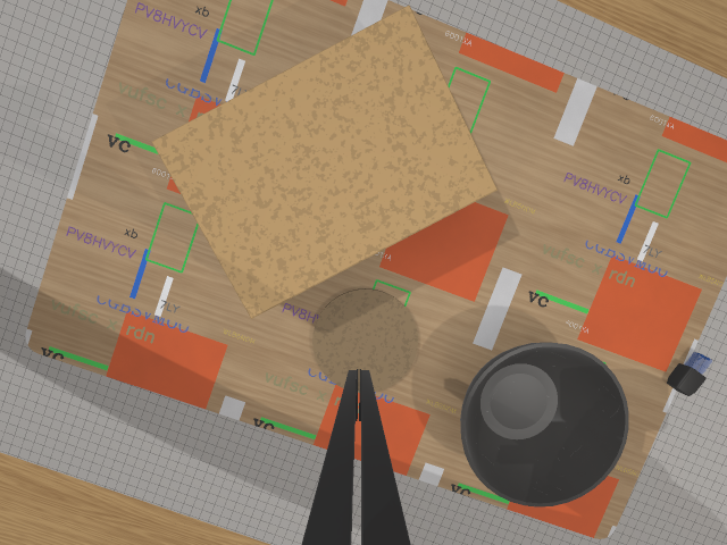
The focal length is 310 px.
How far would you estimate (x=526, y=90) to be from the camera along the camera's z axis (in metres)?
0.260

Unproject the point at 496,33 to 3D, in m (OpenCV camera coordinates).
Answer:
(0.109, -0.195, 0.256)

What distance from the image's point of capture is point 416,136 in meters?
0.197

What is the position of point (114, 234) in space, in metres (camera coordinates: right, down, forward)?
(-0.206, -0.031, 0.259)

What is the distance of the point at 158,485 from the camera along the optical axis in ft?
0.905

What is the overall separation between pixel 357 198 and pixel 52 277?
26.6cm

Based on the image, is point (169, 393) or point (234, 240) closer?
point (234, 240)

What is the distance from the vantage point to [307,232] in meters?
0.199

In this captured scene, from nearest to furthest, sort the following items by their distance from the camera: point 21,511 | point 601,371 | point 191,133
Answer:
point 191,133
point 601,371
point 21,511

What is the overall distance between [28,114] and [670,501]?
0.648 meters

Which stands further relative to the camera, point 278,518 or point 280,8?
point 278,518

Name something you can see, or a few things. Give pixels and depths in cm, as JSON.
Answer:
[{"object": "bowl", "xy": [543, 424], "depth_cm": 27.7}, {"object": "plug", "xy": [690, 374], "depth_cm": 26.9}, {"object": "box", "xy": [327, 162], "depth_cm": 19.6}, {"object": "coaster", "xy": [365, 337], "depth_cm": 26.7}]

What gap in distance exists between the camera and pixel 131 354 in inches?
10.49

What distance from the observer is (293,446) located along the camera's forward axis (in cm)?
27.7

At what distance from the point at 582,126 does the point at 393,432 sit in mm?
307

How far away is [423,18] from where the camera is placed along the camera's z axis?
0.833 feet

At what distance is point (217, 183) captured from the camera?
19.5 centimetres

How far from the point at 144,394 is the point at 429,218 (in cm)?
27.8
